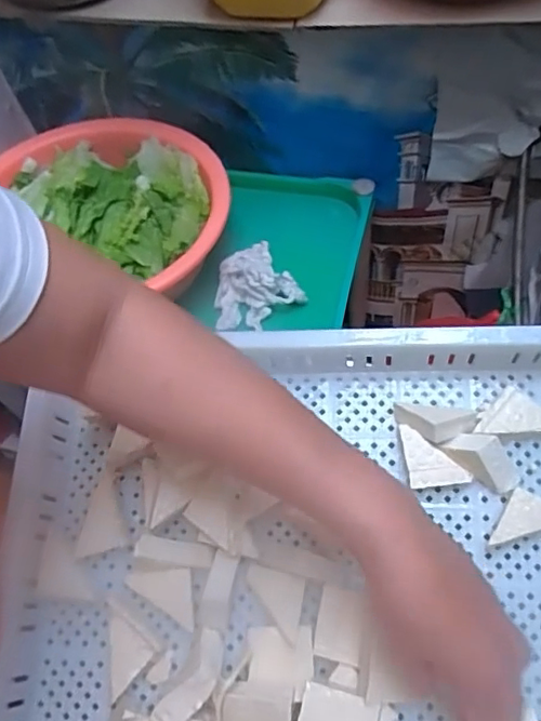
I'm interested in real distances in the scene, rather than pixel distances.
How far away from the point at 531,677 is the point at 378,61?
600 mm

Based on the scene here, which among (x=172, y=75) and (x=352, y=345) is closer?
(x=352, y=345)

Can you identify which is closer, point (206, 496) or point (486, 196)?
point (206, 496)

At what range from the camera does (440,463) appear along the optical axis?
0.444 m

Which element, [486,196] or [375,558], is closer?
[375,558]

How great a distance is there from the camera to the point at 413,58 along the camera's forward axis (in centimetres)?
64.7

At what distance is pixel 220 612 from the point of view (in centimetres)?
45.2

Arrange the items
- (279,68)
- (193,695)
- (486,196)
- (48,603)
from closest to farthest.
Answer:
(193,695), (48,603), (279,68), (486,196)

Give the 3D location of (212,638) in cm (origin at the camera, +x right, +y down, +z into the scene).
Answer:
(-4.1, 20.0, 43.9)

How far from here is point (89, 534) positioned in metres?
0.463

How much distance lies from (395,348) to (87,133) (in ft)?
1.895

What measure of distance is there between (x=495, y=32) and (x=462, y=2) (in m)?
0.045

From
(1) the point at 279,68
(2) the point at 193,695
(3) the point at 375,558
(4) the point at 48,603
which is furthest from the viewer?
(1) the point at 279,68

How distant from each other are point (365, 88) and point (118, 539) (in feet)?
1.820

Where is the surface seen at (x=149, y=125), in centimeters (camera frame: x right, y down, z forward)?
(-15.9, -31.1, 80.4)

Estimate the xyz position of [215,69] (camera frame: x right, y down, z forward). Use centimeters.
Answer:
(-6.4, -34.2, 71.3)

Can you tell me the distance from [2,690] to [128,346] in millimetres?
263

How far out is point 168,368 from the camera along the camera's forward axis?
1.103ft

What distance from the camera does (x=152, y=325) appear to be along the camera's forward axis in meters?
0.334

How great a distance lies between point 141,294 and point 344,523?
16.9 centimetres

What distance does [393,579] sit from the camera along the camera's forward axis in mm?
323

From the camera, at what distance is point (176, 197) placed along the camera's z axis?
750 millimetres

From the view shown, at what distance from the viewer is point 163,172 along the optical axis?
2.551ft
